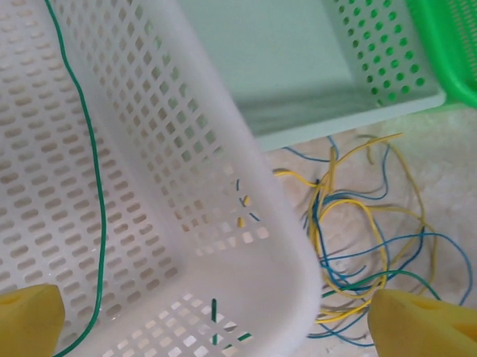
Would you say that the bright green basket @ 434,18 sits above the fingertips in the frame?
Yes.

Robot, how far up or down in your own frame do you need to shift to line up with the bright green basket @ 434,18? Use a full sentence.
Seen from the wrist camera, the bright green basket @ 434,18 sits off the gripper axis vertically, at 8.6 centimeters up.

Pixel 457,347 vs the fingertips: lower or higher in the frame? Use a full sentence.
Pixel 457,347 is lower in the frame.

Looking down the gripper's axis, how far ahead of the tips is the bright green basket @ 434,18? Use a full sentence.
The forward distance from the fingertips along the tool axis to the bright green basket @ 434,18 is 25.8 centimeters.

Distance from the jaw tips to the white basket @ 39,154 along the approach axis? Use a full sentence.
To be level with the white basket @ 39,154, the gripper must still advance 14.5 centimeters.

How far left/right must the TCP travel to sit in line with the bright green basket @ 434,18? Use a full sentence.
Centering the tool tip on the bright green basket @ 434,18 calls for a sideways translation of 19.9 centimeters right.

